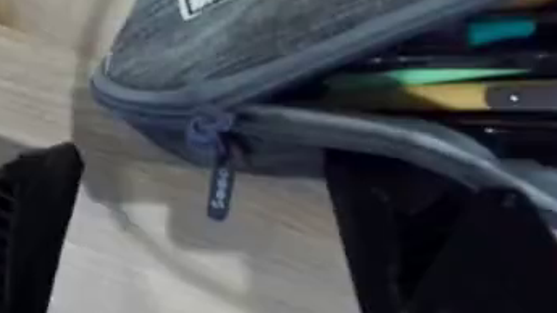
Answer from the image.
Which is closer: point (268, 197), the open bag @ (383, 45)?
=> open bag @ (383, 45)
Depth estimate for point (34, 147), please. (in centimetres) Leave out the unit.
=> 26.7
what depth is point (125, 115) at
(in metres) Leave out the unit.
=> 0.203
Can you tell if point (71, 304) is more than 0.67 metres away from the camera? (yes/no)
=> No.
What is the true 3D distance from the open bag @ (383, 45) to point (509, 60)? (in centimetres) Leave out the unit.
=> 5.8
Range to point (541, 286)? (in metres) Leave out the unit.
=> 0.123
